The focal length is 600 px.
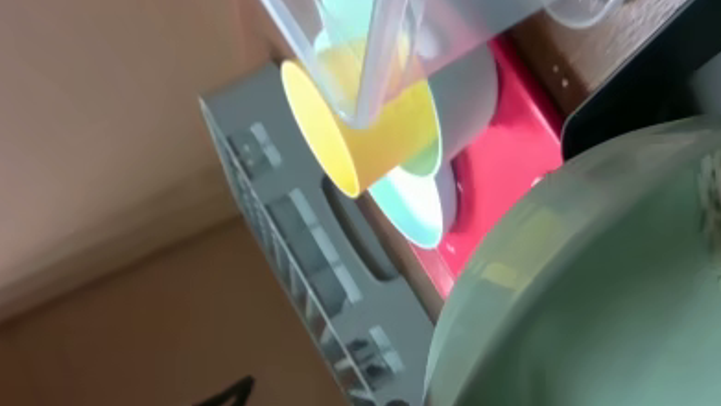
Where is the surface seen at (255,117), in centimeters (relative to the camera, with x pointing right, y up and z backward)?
(-12.4, 10.3, -73.8)

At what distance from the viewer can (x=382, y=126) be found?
0.29 meters

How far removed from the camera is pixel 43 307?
1.19 metres

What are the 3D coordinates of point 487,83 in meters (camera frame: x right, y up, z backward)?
(0.063, 0.059, -0.291)

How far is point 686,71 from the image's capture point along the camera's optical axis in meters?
0.18

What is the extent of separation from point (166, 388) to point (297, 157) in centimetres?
64.7

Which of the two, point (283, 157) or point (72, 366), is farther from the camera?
point (72, 366)

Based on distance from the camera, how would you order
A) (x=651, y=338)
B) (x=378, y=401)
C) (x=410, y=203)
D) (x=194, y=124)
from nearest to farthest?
(x=651, y=338)
(x=410, y=203)
(x=378, y=401)
(x=194, y=124)

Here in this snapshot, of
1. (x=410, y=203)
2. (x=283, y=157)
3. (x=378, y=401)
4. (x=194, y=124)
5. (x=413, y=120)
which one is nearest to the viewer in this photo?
(x=413, y=120)

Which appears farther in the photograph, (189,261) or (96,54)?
(189,261)

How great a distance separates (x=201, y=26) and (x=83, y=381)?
2.348ft

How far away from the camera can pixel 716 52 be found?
6.88 inches

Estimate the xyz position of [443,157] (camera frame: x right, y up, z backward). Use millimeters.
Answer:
(42, 23, -299)

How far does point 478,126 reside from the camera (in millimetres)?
308

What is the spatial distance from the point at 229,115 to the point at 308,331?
1.862 ft

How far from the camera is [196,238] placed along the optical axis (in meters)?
1.23

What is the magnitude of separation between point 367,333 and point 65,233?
0.72 metres

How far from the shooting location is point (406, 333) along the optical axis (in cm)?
67.7

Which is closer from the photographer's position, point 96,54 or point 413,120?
point 413,120

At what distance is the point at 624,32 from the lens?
21.4 cm

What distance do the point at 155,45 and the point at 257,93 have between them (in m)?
0.17

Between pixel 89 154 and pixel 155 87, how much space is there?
16.0 cm

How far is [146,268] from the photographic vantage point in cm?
121.1
